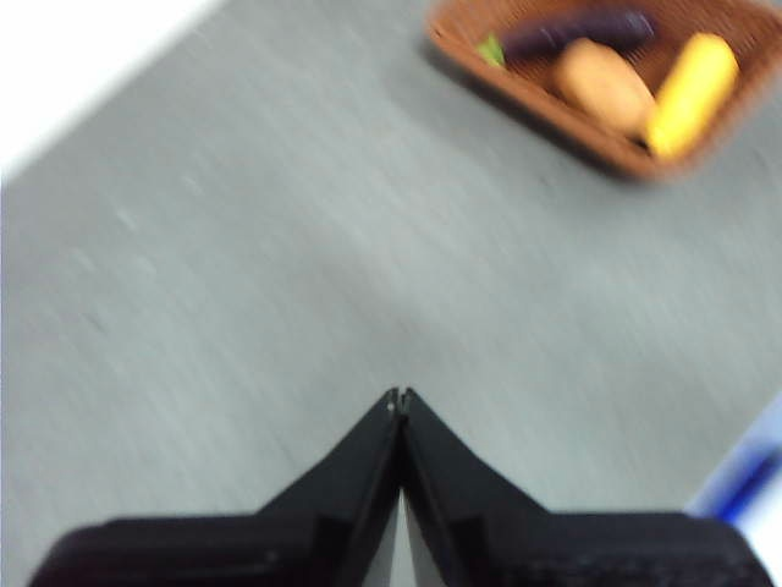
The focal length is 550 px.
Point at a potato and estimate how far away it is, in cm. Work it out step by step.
Position in the image: (595, 80)
Opposite edges: (589, 114), (624, 60)
Size in pixels = √((624 - 589)² + (114 - 60)²) = 64 px
Actual size ≈ 6.1 cm
Depth = focal length × actual size / size in pixels = 550 × 6.1 / 64 = 52.4 cm
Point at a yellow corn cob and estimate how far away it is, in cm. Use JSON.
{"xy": [699, 82], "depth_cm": 47.8}
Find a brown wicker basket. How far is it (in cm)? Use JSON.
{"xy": [460, 23], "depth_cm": 57.7}
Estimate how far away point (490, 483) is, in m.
0.09
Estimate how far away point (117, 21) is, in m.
0.68
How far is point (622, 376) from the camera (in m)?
0.44
